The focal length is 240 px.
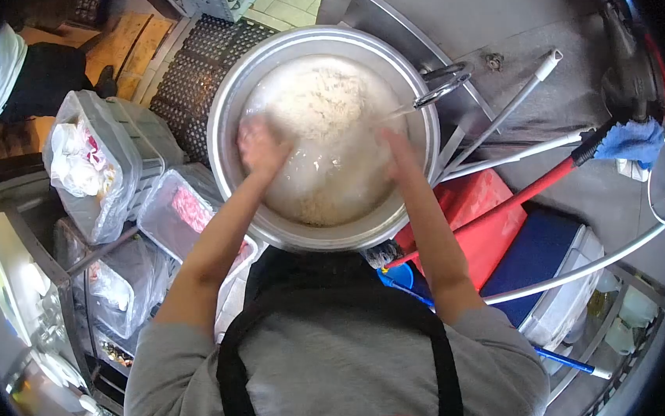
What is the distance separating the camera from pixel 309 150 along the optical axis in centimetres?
50.3

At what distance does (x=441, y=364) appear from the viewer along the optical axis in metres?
0.163

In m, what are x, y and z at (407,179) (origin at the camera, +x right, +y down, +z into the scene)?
(0.123, -0.047, 0.382)

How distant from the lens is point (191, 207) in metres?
1.011

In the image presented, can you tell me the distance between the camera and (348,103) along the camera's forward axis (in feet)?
1.449

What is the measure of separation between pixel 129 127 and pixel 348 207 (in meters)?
0.901

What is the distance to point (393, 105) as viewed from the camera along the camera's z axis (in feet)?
1.604

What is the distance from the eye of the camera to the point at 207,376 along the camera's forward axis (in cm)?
13.2

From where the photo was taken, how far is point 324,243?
1.517 ft

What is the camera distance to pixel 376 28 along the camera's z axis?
478mm

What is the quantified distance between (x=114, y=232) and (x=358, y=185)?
2.692 ft

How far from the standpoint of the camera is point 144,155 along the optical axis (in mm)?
652

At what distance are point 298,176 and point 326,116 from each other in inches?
5.71

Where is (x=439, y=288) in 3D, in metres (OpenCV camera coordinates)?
(0.162, 0.120, 0.321)

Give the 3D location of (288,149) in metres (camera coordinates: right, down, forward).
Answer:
(-0.080, -0.107, 0.427)

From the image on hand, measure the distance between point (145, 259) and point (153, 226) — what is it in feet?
0.647
